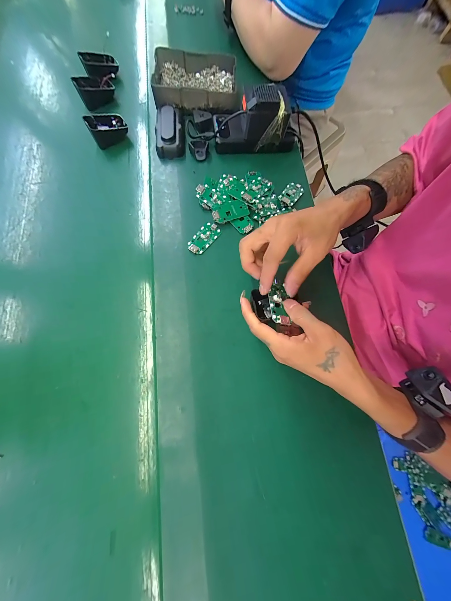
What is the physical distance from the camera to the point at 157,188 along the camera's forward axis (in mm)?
370

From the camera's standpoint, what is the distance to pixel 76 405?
0.426m

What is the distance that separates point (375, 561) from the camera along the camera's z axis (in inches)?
9.75

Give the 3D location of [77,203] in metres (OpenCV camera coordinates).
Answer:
(-0.282, -0.184, 0.395)

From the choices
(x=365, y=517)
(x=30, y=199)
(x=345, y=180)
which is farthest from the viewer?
(x=345, y=180)

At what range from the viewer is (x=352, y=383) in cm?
21.9

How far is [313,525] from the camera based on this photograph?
0.845 feet

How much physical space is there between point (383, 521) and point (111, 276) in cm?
59.8

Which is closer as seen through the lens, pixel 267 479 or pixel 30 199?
pixel 267 479

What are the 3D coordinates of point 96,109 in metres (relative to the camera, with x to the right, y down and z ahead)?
(-0.266, -0.394, 0.427)

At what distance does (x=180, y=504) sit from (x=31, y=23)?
1217 mm

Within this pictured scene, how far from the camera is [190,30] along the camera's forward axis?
0.557 metres

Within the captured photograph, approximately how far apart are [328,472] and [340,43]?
841mm

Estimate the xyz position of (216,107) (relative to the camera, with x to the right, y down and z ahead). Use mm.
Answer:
(-17, -376, 405)

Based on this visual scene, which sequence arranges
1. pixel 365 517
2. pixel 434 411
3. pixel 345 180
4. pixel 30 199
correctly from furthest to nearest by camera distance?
pixel 345 180 → pixel 30 199 → pixel 365 517 → pixel 434 411

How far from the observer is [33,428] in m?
0.370

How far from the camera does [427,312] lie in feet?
0.942

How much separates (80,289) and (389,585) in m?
0.655

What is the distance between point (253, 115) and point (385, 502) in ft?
1.930

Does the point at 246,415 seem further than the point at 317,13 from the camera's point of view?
No

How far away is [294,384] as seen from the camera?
28.6cm

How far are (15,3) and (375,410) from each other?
122.8 cm
